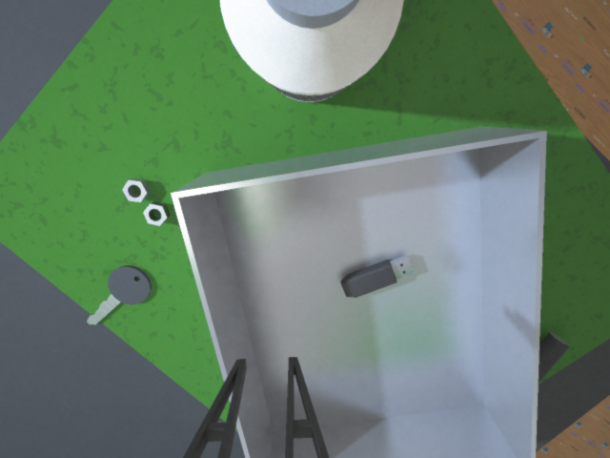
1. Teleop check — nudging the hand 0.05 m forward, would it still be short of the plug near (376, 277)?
yes
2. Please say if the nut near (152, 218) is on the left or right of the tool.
left
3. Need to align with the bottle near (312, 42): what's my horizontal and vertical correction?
right 0.016 m / up 0.105 m
